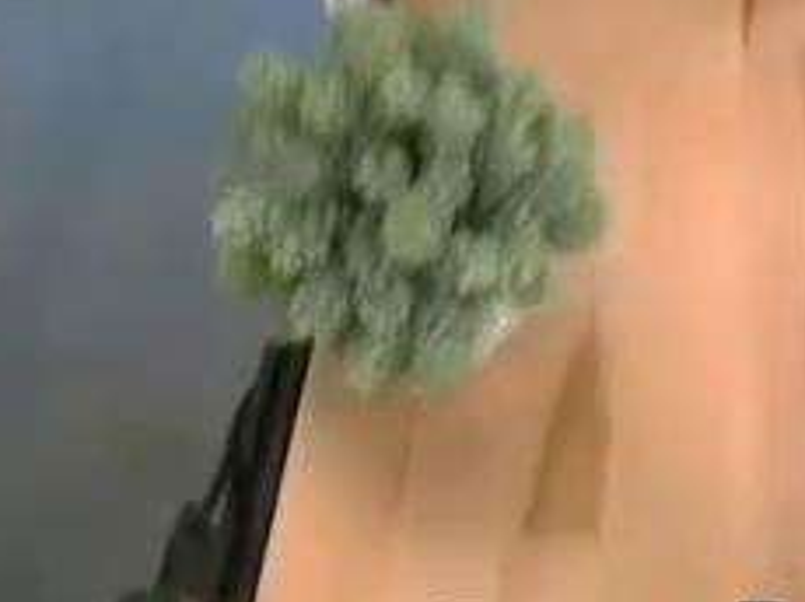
In this picture, how far from the camera is the green spiky plant ball @ x=407, y=180 in cm?
About 37.8 cm
Ignore everything else; how wide is the green spiky plant ball @ x=407, y=180 in cm?
About 12.7 cm
